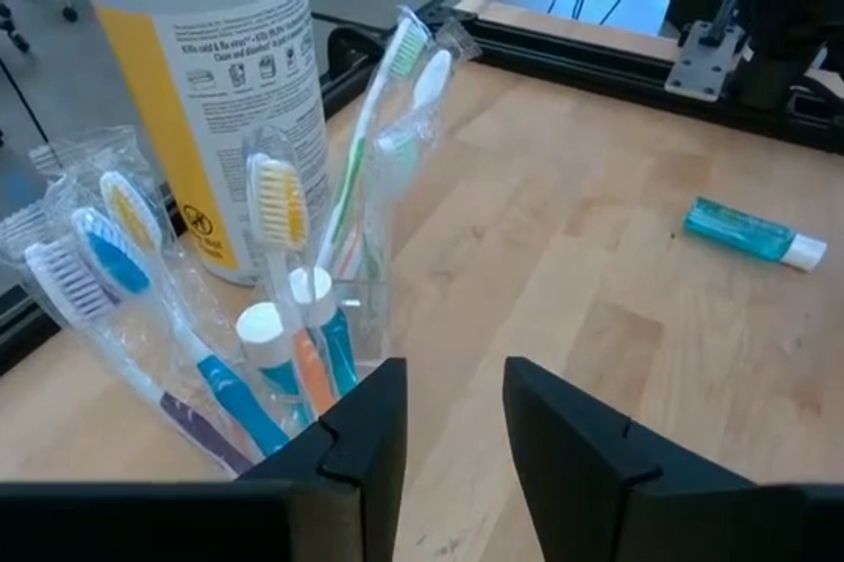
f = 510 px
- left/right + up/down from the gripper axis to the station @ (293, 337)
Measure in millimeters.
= 49 to the left, 20 down
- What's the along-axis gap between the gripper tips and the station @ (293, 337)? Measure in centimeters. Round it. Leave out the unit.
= 6
